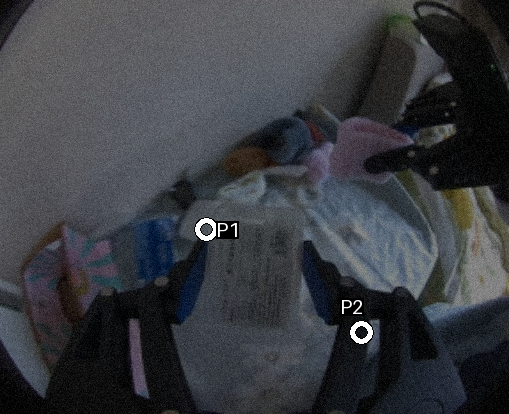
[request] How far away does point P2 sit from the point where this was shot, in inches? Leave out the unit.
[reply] 1.9
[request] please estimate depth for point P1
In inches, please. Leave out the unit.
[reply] 11.2
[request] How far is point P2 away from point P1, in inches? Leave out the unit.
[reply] 10.2
